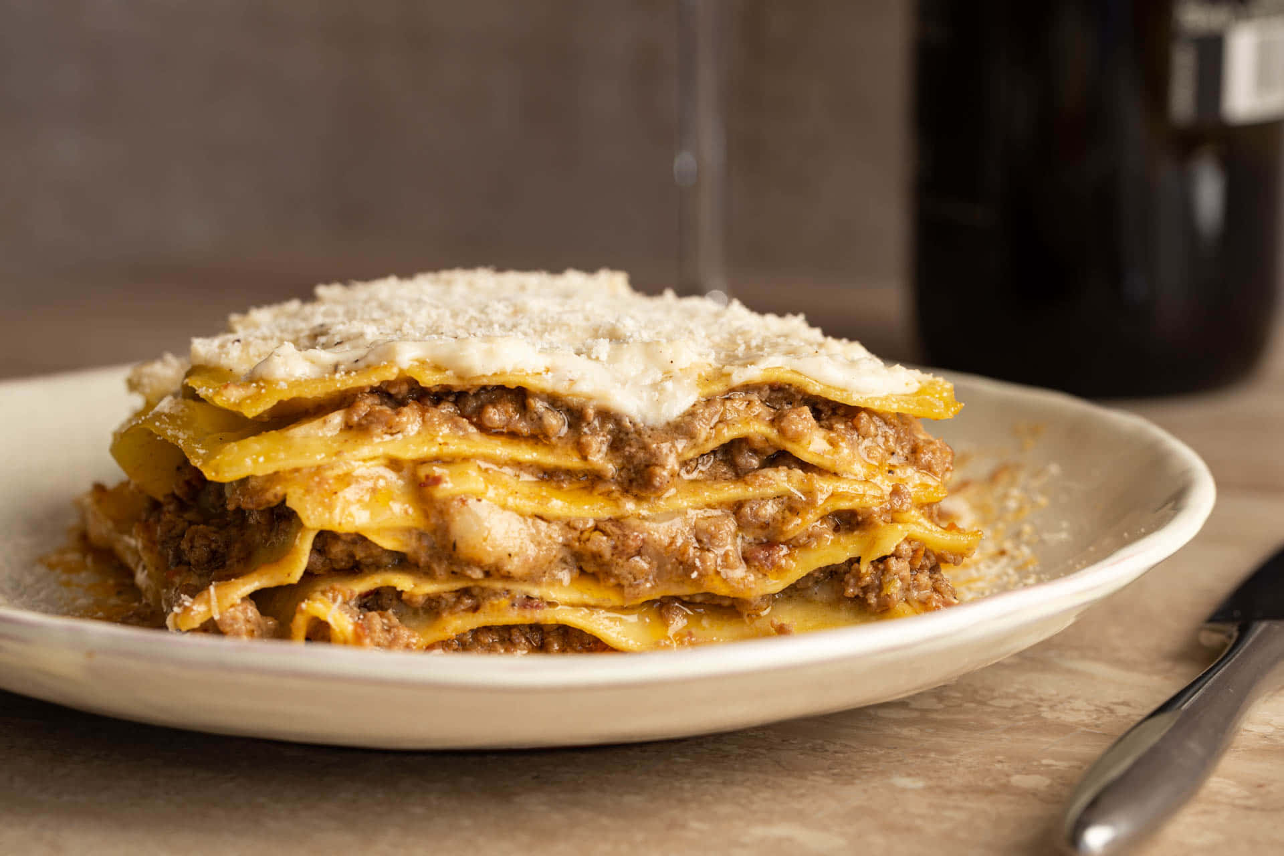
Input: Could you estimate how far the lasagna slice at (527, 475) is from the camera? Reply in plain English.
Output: The distance between the lens and the lasagna slice at (527, 475) is 30.8 cm.
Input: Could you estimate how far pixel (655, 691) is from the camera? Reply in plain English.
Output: The distance between the lens and pixel (655, 691) is 25.3 cm.
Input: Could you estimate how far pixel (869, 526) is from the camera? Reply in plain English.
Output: The distance between the lens and pixel (869, 526) is 31.9 cm.
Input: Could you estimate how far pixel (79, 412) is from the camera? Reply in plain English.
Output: The distance between the lens and pixel (79, 412) is 42.0 cm.
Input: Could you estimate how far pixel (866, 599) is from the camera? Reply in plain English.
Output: The distance between the lens and pixel (866, 599) is 32.0 cm.
